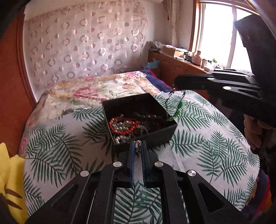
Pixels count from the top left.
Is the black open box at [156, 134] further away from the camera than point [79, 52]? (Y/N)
N
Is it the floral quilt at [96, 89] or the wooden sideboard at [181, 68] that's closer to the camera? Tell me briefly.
Looks like the floral quilt.
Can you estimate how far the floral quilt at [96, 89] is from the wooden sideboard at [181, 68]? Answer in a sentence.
They're about 1241 millimeters apart.
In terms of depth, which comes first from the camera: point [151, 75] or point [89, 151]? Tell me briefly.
Point [89, 151].
